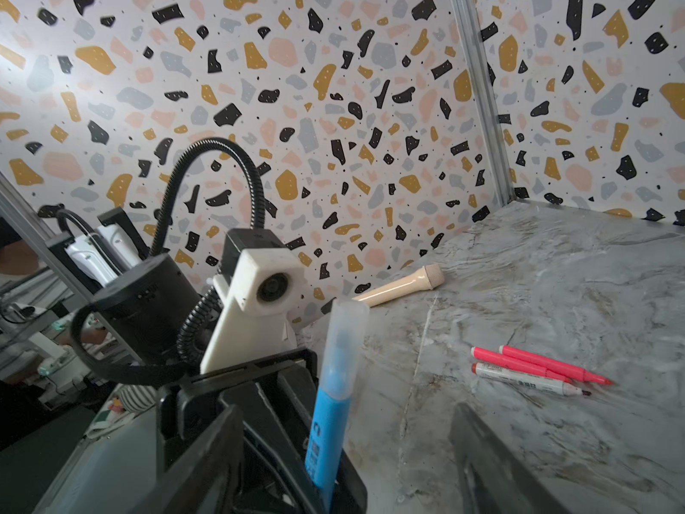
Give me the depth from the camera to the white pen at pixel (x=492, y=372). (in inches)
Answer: 15.4 inches
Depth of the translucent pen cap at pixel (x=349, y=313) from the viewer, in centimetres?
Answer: 11.2 centimetres
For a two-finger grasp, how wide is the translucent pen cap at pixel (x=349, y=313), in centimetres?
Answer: 1.4 centimetres
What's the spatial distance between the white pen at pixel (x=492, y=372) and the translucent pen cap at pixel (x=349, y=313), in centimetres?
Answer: 36.3 centimetres
